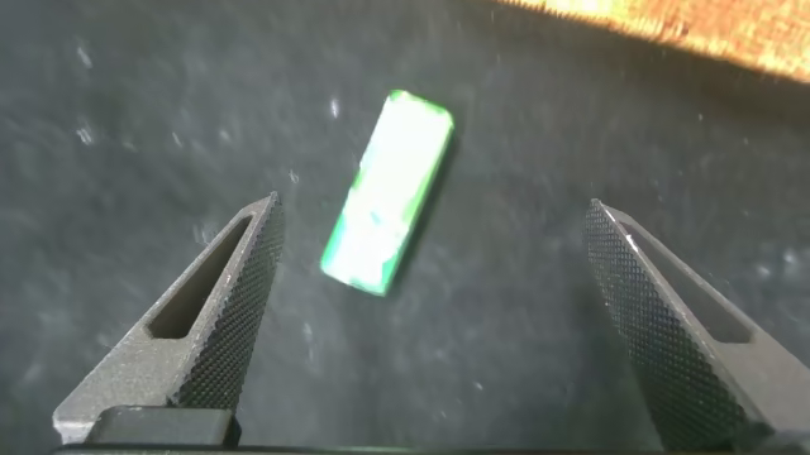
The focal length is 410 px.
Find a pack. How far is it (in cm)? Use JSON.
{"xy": [385, 191], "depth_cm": 17.3}
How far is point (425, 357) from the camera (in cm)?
19.1
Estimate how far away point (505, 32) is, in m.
0.189
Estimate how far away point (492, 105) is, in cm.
19.0
